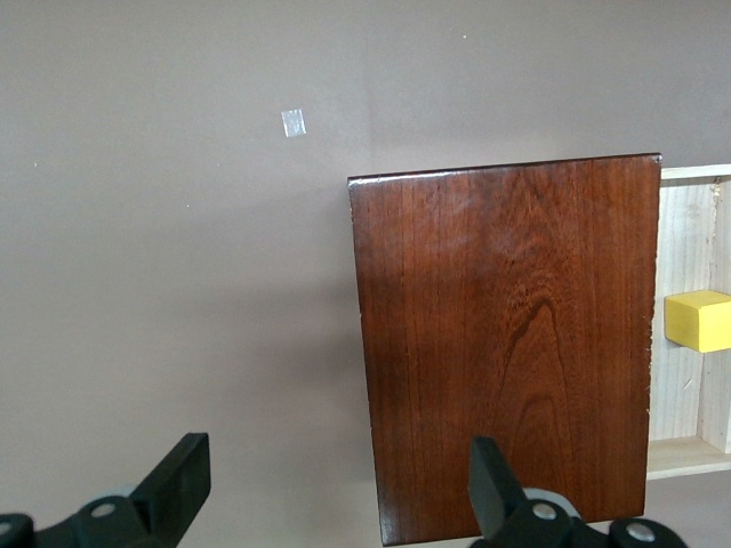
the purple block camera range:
No purple block visible.
larger camera distance the block or the point at column 313, row 271:
The point at column 313, row 271.
